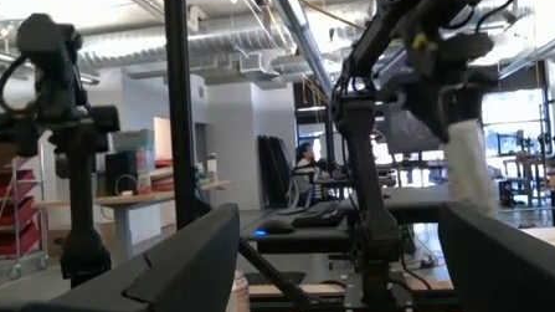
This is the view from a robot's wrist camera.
**Question:** Which one's further back, point [522, 170] or point [431, 197]?
**Answer:** Point [522, 170].

**Question:** Which one's further back, point [536, 285] or point [440, 302]?
**Answer:** Point [440, 302].

**Question:** Which one's further back, point [527, 105] or point [199, 296]?
**Answer:** Point [527, 105].

